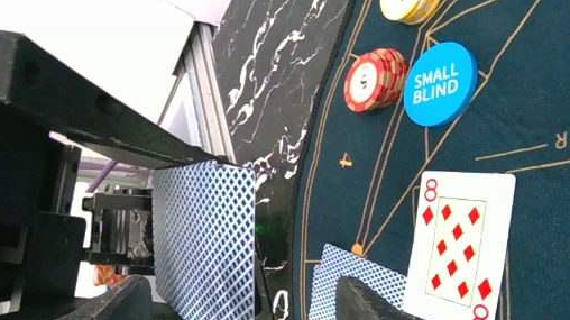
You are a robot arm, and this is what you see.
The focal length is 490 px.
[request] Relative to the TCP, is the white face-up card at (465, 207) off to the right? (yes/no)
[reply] yes
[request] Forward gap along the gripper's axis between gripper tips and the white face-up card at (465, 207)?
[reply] 9.9 centimetres
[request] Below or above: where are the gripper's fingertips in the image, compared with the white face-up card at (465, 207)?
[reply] below
